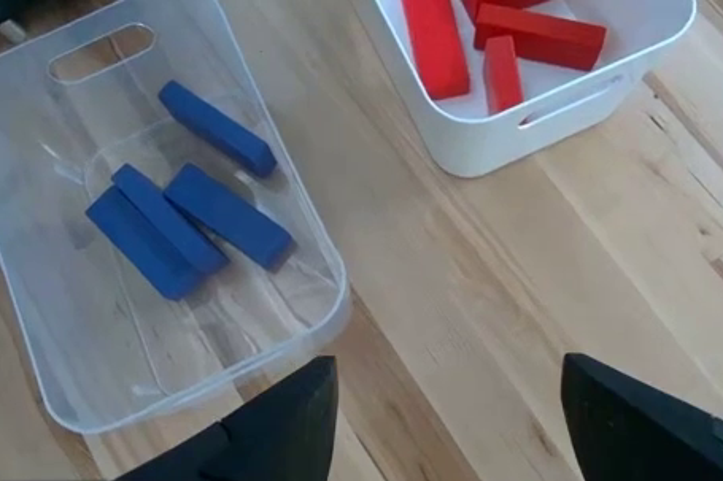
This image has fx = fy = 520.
Give me the width of the blue block at pixel (208, 200), please. A rough figure will do.
Approximately 25 millimeters
So how far away from us is the red block at pixel (553, 40) in this picture? A rough figure will do.
Approximately 303 millimeters
longest dimension the blue block at pixel (208, 200)
A rough figure will do.
Approximately 79 millimeters
